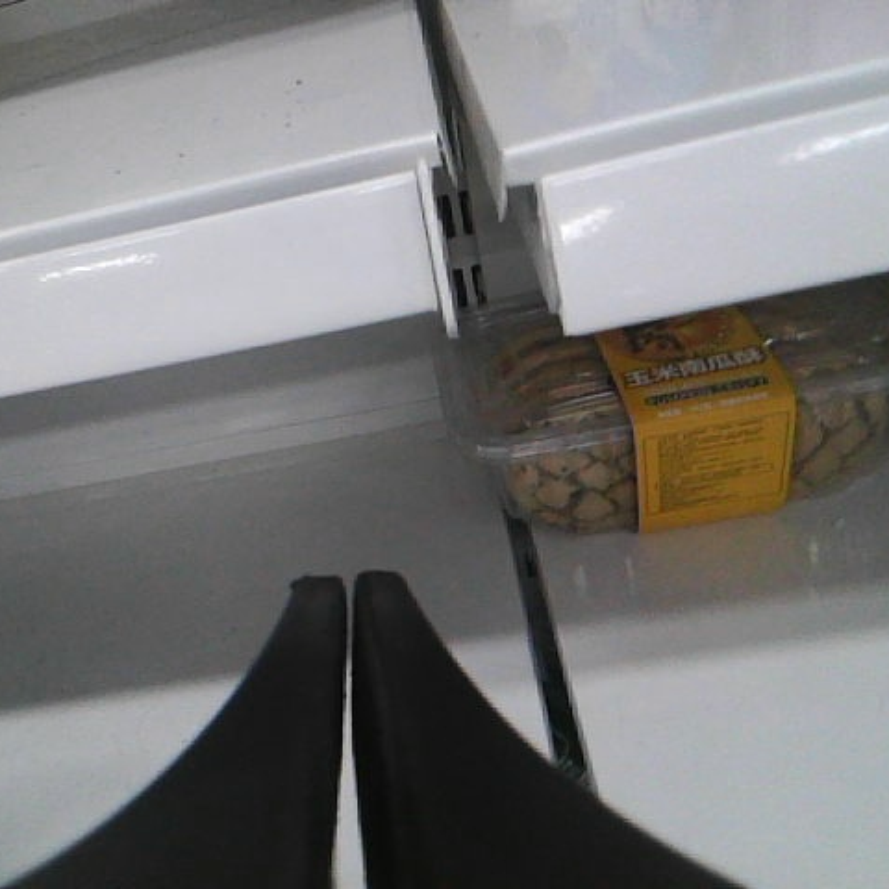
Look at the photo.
Query: Still short of the orange label near (675, 434) after the jaws advance 6 in straight ahead?
Result: Yes
Query: distance left right from fingers to the orange label near (675, 434) in inches?
Result: Right by 6.1 in
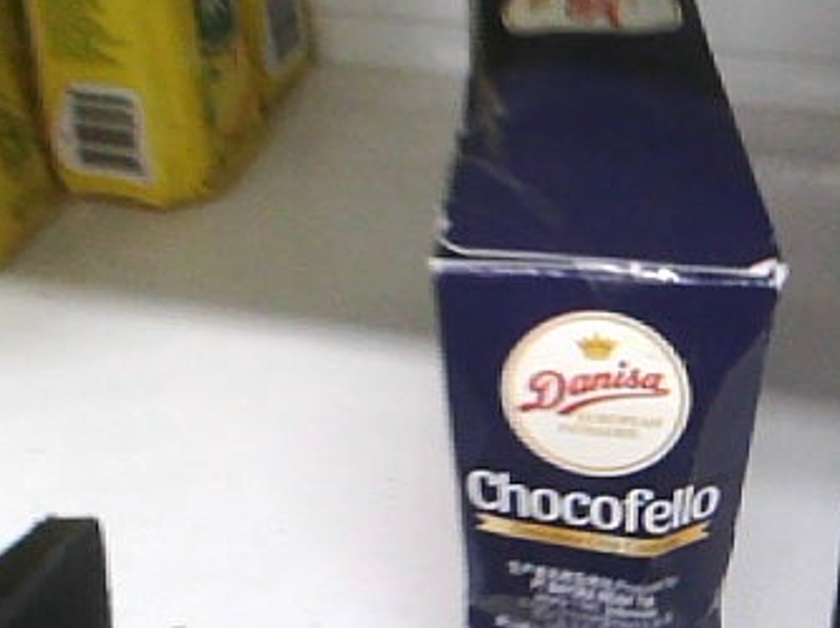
Query: Still short of the cookies near (601, 485) after the jaws advance 0.91 in straight ahead?
Result: Yes
Query: distance left right from fingers to the cookies near (601, 485) in inches?
Result: Right by 0.7 in
